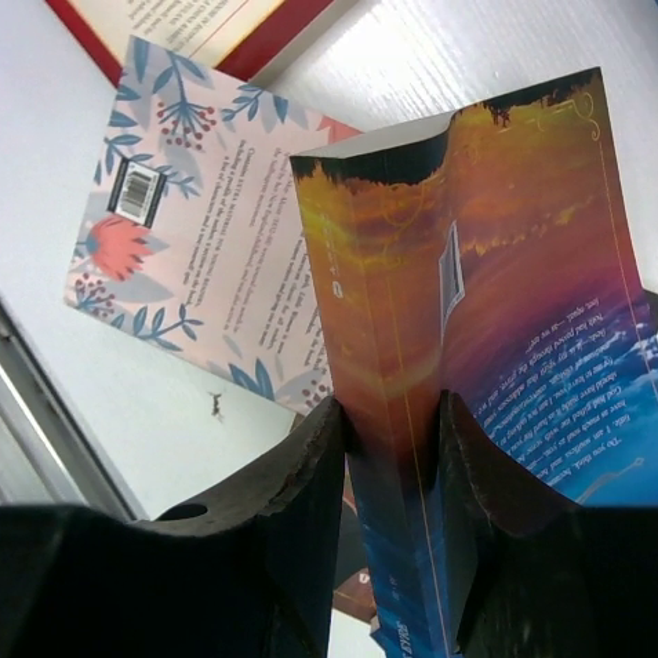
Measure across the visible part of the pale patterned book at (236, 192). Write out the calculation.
Actual size ≈ 12.6 cm
Edge pixels: (190, 362), (264, 91)
Size in pixels = sqrt((264 - 190)^2 + (362 - 91)^2) = 281 px
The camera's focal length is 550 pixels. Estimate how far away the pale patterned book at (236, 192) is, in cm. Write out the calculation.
Distance from the camera = focal length * actual size / size in pixels = 550 * 12.6 / 281 = 24.7 cm
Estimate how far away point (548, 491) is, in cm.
8.1
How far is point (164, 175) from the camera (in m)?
0.243
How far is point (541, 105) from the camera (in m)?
0.173
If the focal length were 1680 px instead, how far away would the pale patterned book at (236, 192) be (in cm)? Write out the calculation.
Distance from the camera = focal length * actual size / size in pixels = 1680 * 12.6 / 281 = 75.3 cm
